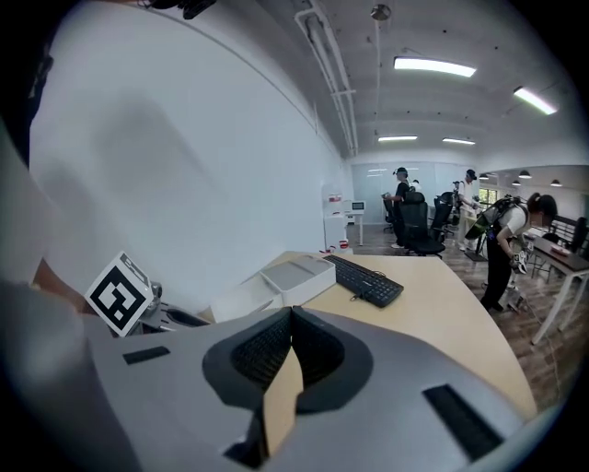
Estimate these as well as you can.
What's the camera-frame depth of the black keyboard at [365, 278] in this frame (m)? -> 0.509 m.
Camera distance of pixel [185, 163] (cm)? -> 38.2 cm.
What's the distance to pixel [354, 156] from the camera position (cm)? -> 426.3 cm.
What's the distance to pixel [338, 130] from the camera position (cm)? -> 318.7 cm.
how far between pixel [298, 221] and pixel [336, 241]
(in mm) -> 925 mm.
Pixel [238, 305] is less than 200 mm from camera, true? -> No.
